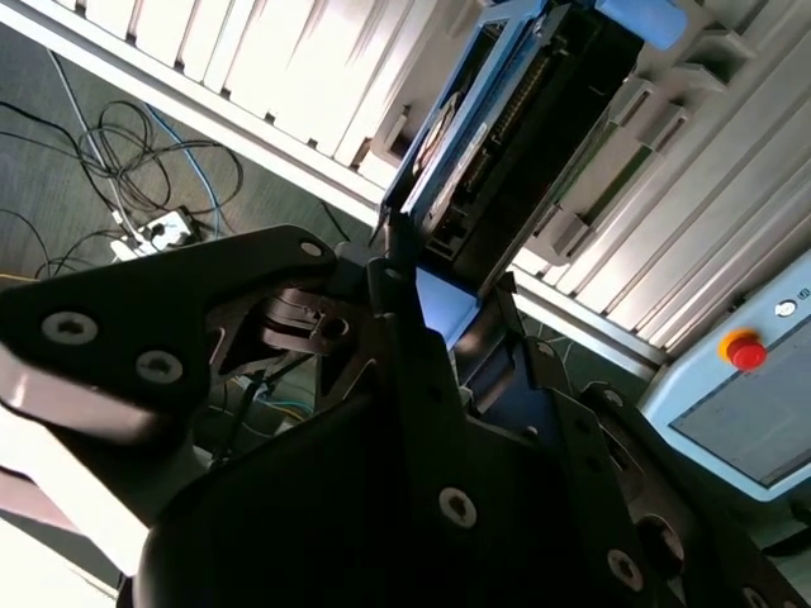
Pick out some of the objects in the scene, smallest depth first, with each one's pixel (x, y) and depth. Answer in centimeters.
black cable: [126, 152], 127.3 cm
white power strip: [174, 228], 133.9 cm
black cable: [63, 262], 143.2 cm

